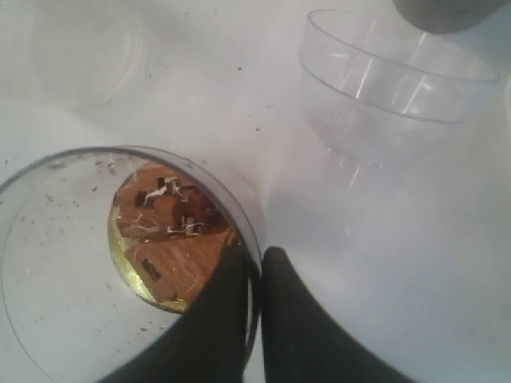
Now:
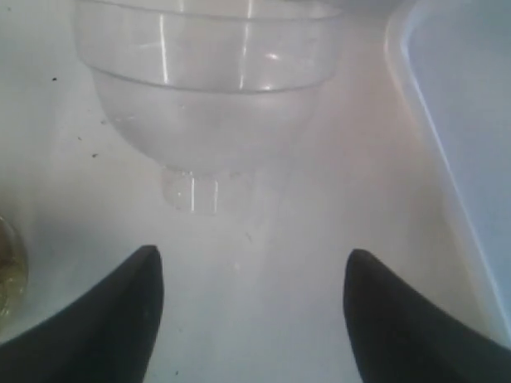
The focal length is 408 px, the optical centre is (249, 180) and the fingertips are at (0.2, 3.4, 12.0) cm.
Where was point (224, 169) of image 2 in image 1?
[372, 160]
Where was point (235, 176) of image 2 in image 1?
[374, 165]
